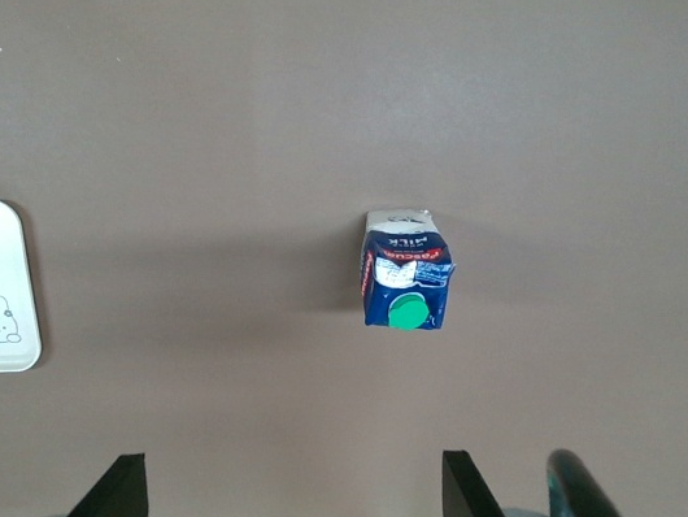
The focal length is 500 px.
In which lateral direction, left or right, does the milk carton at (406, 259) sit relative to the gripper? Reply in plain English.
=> Right, judging by the image.
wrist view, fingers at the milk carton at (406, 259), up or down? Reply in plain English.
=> That's a move up.
